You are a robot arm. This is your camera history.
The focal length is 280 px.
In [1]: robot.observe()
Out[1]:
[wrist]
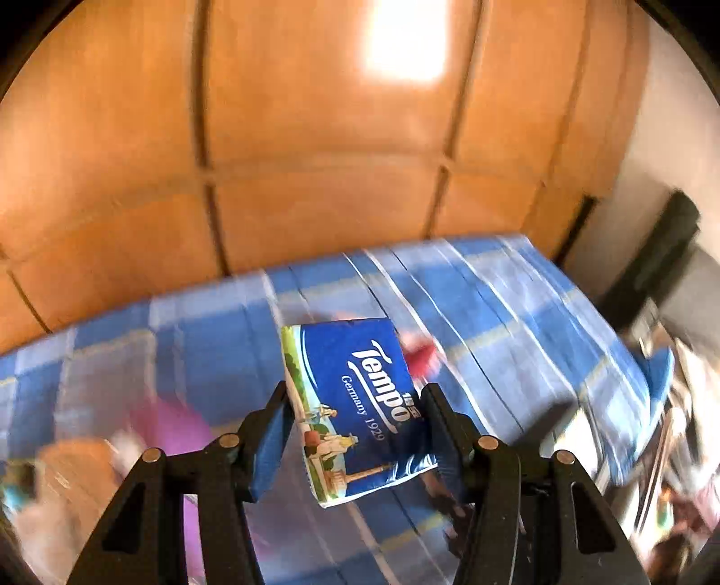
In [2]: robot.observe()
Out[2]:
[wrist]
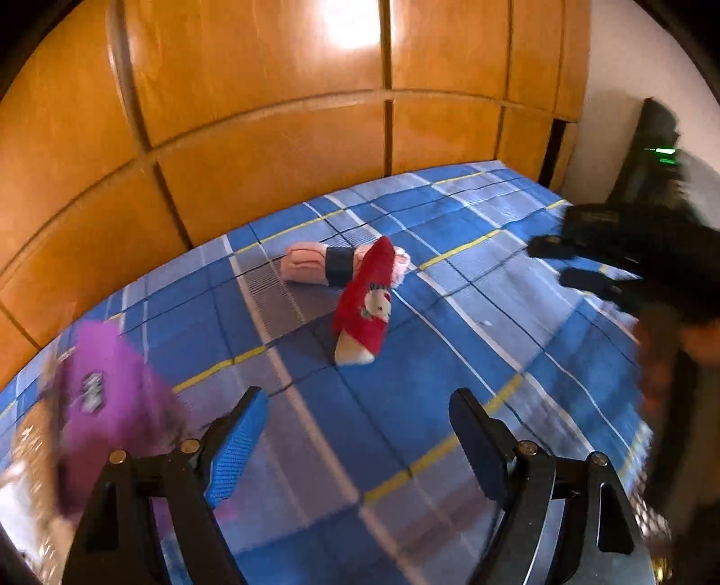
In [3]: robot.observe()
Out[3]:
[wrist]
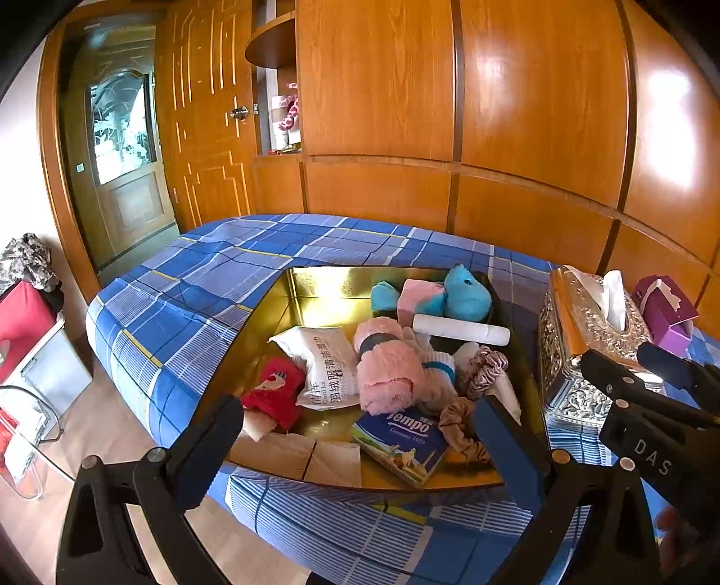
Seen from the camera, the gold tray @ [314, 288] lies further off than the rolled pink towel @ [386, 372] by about 18.9 centimeters.
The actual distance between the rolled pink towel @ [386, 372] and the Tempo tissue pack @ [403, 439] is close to 5.4 centimeters.
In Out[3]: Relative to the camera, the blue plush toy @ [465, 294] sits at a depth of 29.3 centimeters.
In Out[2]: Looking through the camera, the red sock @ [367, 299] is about 22.4 centimeters away.
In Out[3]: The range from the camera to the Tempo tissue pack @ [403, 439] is 19.3 centimeters.
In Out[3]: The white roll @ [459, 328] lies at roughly 25.5 centimeters from the camera.
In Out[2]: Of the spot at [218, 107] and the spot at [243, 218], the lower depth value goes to the spot at [218, 107].
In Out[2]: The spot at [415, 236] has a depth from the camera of 34.1 centimeters.
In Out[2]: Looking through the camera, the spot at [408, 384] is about 21.7 centimeters away.
